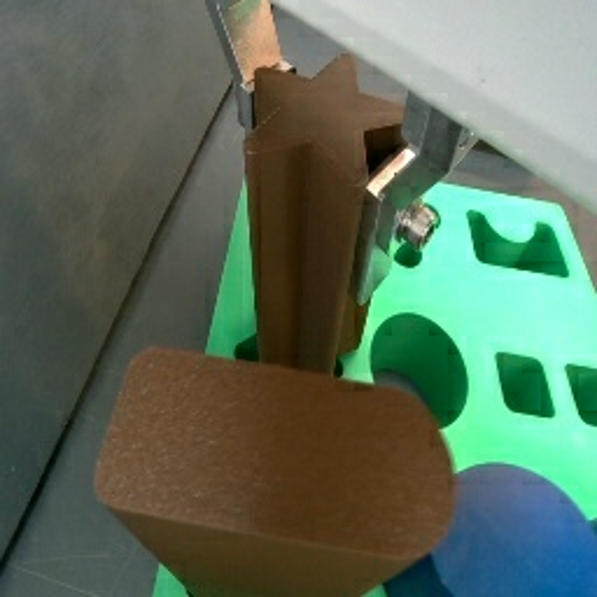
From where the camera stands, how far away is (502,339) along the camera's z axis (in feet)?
0.672

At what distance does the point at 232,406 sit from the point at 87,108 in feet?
0.841

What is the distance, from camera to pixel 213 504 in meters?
0.061

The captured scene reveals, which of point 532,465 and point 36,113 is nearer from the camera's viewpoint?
point 532,465

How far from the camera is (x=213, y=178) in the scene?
0.326 m

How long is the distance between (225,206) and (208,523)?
0.270m

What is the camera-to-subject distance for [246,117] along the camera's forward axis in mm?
143

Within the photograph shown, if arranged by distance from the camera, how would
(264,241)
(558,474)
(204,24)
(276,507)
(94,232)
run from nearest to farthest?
(276,507), (264,241), (558,474), (94,232), (204,24)

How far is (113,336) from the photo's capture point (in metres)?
0.247

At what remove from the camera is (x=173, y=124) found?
314 mm

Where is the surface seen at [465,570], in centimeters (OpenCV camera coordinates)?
(5.1, 5.9, 10.6)

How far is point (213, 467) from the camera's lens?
64mm

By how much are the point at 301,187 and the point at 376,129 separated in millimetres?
28

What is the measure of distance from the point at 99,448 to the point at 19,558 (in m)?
0.050

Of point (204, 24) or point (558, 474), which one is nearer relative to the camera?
point (558, 474)

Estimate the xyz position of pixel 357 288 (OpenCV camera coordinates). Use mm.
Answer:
(25, -4, 140)

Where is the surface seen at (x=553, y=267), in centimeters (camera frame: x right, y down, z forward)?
(17.9, -1.7, 24.7)

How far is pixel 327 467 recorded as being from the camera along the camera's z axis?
6.5 cm

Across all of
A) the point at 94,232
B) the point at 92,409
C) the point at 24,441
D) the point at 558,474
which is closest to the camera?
the point at 558,474

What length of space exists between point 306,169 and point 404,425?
71 mm

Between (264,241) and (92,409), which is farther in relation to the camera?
(92,409)

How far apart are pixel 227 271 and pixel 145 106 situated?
0.155 metres

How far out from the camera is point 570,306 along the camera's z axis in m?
0.219
